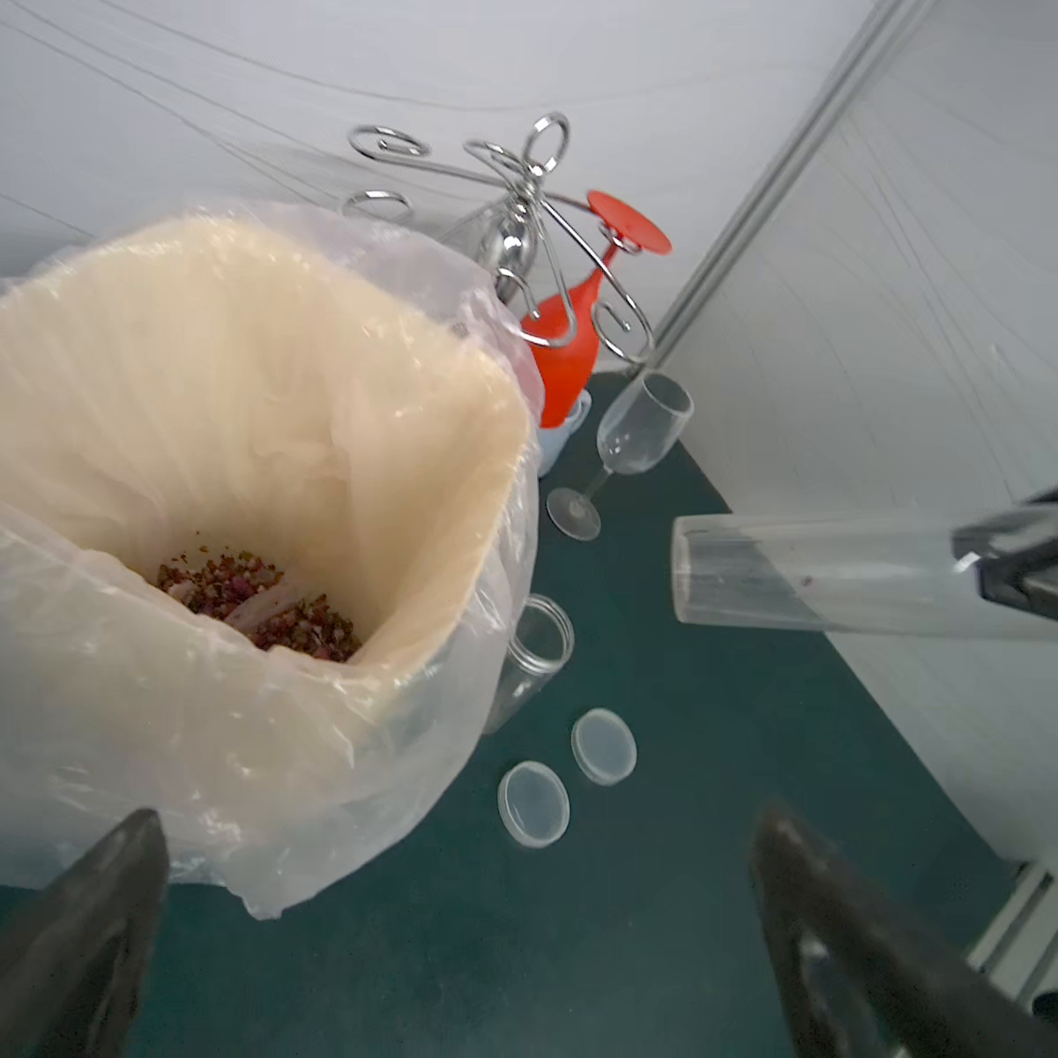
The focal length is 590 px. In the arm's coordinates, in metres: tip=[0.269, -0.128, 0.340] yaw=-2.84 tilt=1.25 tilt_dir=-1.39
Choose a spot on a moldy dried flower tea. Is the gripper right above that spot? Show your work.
Moldy dried flower tea: at (310, 629)
Spot straight below the gripper: (239, 1029)
Gap right in the image ≈ -0.005 m, after correcting for the viewing angle (in raw pixels, the point is right of the landing spot)
Gap up in the image ≈ 0.217 m
Image right, in the arm's axes = (cos(yaw), sin(yaw)) = (cos(-2.84), sin(-2.84)) = (-0.955, -0.297)
Image up, in the arm's axes = (-sin(yaw), cos(yaw)) = (0.297, -0.955)
Move = gap right × image right + gap up × image up = -0.005 × (-0.955, -0.297) + 0.217 × (0.297, -0.955) = (0.069, -0.206) m
Goal = tip + move = (0.269, -0.128) + (0.069, -0.206) = (0.338, -0.334) m
Length of the move = √(0.069² + (-0.206)²) = 0.217 m
Lined up (within 0.02 m)? 0.217 ≥ 0.02, so no
